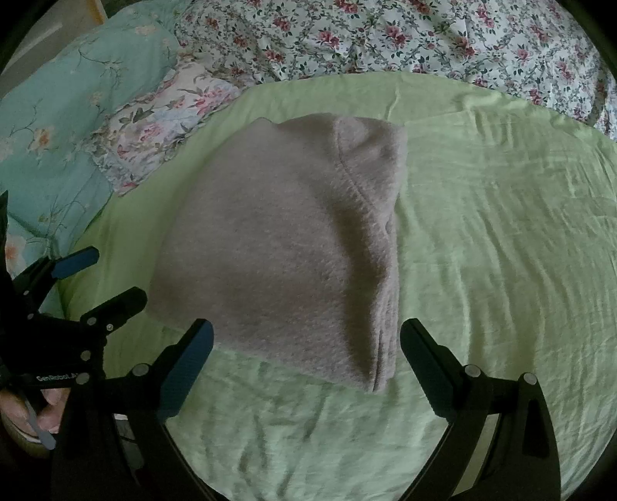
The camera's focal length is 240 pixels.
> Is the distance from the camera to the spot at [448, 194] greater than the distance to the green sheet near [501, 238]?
Yep
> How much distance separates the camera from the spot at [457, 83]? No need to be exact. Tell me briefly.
From where the picture was taken, the spot at [457, 83] is about 31 centimetres away.
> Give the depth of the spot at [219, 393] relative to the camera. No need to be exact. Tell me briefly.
The spot at [219, 393] appears at a camera distance of 16 centimetres.
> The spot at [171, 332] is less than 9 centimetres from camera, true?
Nope
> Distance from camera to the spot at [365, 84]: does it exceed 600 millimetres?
Nope
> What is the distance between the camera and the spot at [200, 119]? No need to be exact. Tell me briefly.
Measured from the camera, the spot at [200, 119] is 47 centimetres away.
